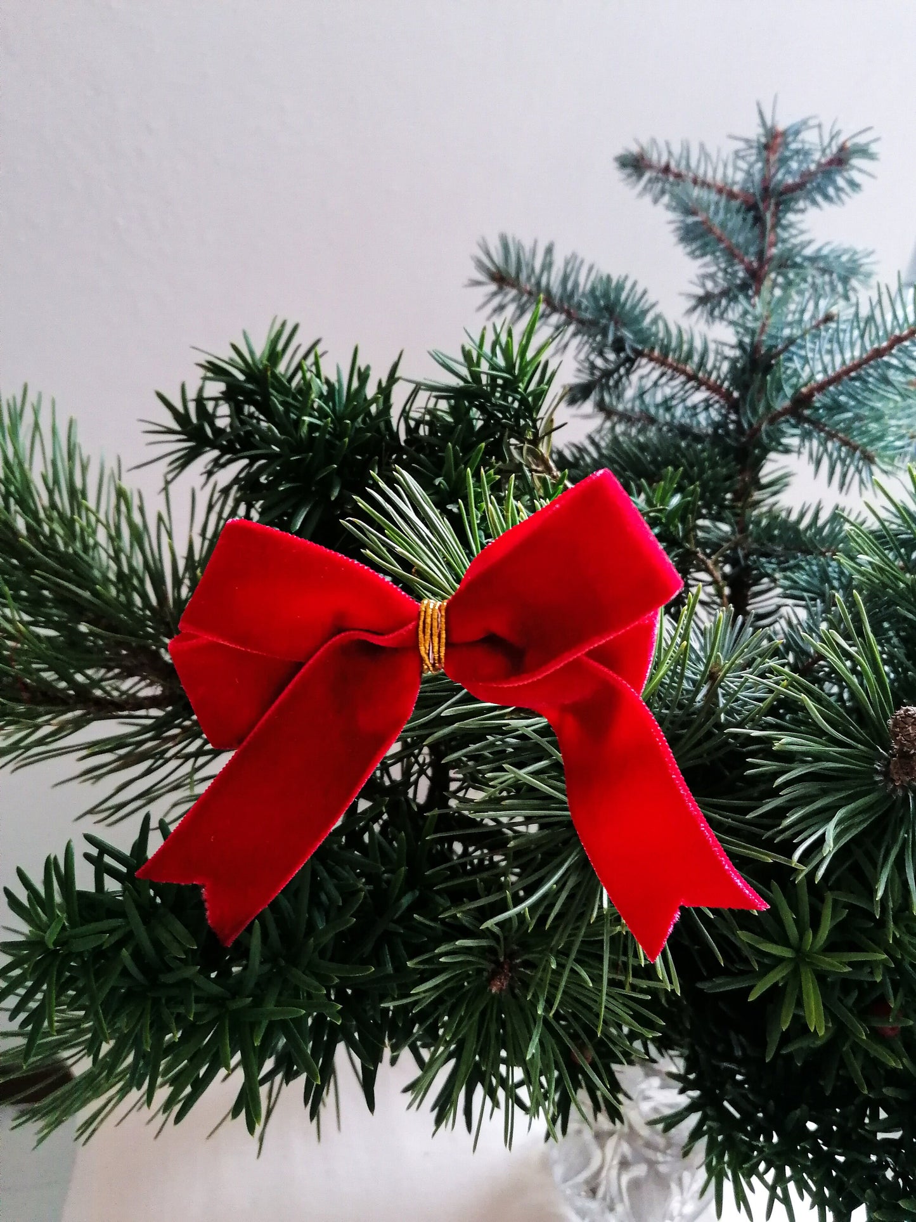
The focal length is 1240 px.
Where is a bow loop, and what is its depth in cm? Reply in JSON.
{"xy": [556, 586], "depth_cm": 21.9}
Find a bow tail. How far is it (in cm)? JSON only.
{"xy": [634, 806], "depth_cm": 21.9}
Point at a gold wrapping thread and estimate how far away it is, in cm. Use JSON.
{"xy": [433, 636], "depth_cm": 22.7}
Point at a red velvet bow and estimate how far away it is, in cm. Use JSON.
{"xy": [358, 690], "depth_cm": 23.1}
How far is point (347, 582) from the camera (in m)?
0.227
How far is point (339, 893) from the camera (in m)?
0.250
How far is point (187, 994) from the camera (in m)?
0.229
